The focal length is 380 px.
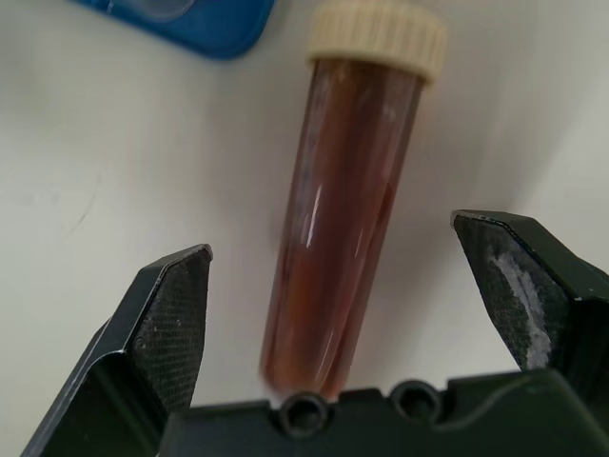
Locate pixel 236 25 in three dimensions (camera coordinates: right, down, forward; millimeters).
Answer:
(-18, -59, 108)

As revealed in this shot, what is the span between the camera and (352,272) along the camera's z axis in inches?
3.83

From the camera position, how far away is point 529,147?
100 mm

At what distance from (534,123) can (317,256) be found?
0.068 meters

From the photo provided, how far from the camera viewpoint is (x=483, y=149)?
0.101 m

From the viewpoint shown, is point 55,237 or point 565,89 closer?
point 565,89

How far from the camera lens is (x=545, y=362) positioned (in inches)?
2.60

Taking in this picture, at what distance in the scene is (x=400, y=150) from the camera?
91 millimetres

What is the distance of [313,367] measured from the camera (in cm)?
10.1

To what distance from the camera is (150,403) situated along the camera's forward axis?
0.212 ft

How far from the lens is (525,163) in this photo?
0.331 ft

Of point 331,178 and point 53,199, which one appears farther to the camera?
point 53,199

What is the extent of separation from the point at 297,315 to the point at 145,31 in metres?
0.099

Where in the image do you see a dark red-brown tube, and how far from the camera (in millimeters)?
(347, 199), 92 millimeters

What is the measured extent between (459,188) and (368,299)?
0.129 ft

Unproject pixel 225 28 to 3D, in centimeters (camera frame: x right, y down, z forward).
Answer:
(-2.2, -5.9, 10.9)
